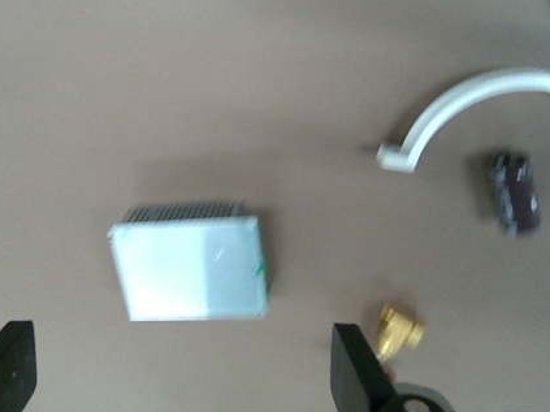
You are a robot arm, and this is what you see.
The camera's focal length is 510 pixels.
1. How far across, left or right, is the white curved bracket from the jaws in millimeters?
205 right
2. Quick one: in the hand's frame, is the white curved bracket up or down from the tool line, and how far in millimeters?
97 up
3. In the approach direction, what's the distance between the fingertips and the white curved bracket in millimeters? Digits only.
217
